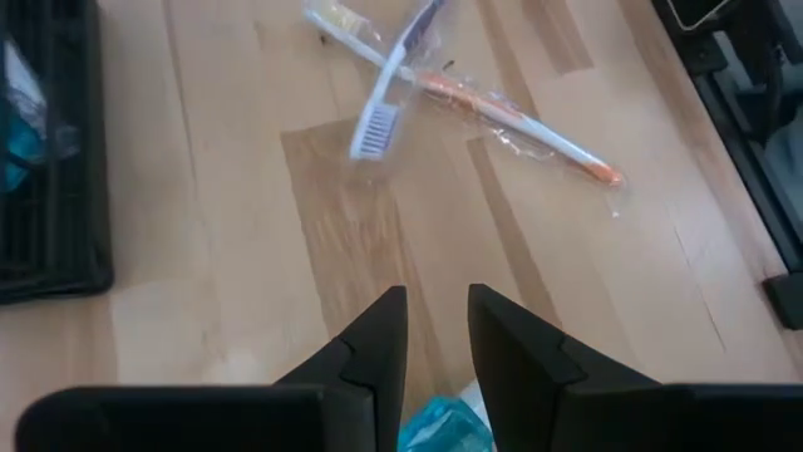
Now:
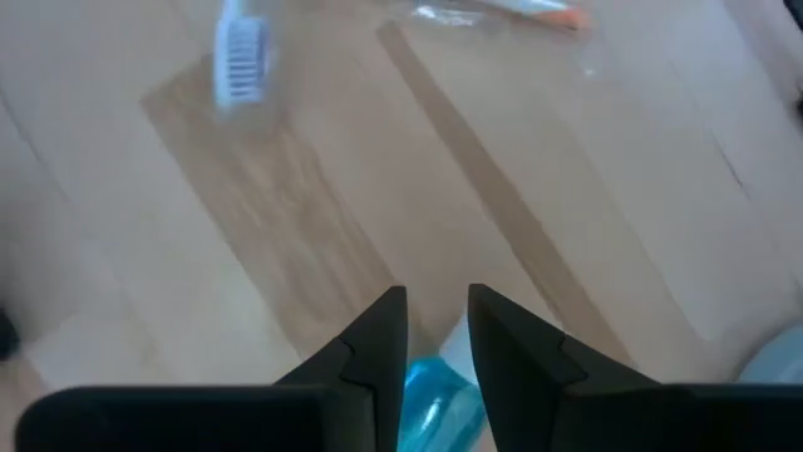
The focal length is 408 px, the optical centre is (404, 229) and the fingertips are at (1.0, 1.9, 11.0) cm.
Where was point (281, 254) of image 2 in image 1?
[349, 279]
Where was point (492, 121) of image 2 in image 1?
[538, 228]
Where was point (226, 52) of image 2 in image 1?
[368, 121]
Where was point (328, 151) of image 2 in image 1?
[410, 211]
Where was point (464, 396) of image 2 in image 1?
[474, 437]
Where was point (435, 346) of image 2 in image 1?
[452, 394]
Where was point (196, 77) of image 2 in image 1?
[331, 133]
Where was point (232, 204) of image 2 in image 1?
[324, 228]
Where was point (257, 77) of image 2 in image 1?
[385, 144]
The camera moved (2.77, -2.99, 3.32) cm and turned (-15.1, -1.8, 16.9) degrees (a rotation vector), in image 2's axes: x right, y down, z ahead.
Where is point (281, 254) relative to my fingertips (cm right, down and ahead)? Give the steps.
Same point in image 1: (349, 279)
Lens distortion: small
With the camera's turn undone = (349, 279) rotated by (15.1, 1.8, -16.9) degrees = (363, 184)
Parallax in x = 363 - 281 = 82 px
Pixels from centre = 363 - 404 = -41 px
Depth = (focal length * move right - pixels from centre * move ahead) / parallax = (408 * 2.77 - (-41) * 3.32) / 82 = (1130.16 - (-136.12)) / 82 = 1266.28 / 82 = 15.4 cm
Right of the camera = (x - centre x) * depth / focal length = (281 - 404) * 15.4 / 408 = -4.6 cm
Down from the camera = (y - centre y) * depth / focal length = (254 - 229) * 15.4 / 408 = 0.9 cm
Offset = (right, down, depth) - fingertips = (-4.6, 0.9, 15.4) - (1.0, 1.9, 11.0) = (-5.6, -1.0, 4.4) cm
Between the fingers? no
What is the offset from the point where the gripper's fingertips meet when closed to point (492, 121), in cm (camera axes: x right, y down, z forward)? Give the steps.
Same point in image 1: (538, 228)
Lens distortion: small
With the camera's turn undone = (538, 228) rotated by (15.1, 1.8, -16.9) degrees = (536, 75)
Parallax in y = 75 - 121 = -46 px
Pixels from centre = 75 - 229 = -154 px
Depth = (focal length * move down - pixels from centre * move ahead) / parallax = (408 * (-2.99) - (-154) * 3.32) / (-46) = (-1219.92 - (-511.28)) / (-46) = -708.64 / (-46) = 15.4 cm
Right of the camera = (x - centre x) * depth / focal length = (492 - 404) * 15.4 / 408 = 3.3 cm
Down from the camera = (y - centre y) * depth / focal length = (121 - 229) * 15.4 / 408 = -4.1 cm
Offset = (right, down, depth) - fingertips = (3.3, -4.1, 15.4) - (1.0, 1.9, 11.0) = (2.3, -6.0, 4.4) cm
Between the fingers? no
